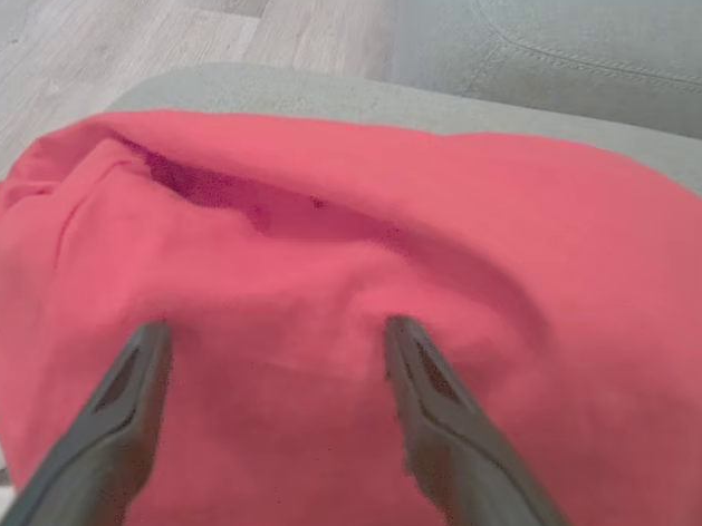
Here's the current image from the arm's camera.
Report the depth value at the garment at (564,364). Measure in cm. That's 10.0 centimetres.
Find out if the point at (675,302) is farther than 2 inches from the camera yes
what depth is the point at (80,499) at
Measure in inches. Roughly 2.5 inches.
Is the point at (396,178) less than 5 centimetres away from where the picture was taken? no
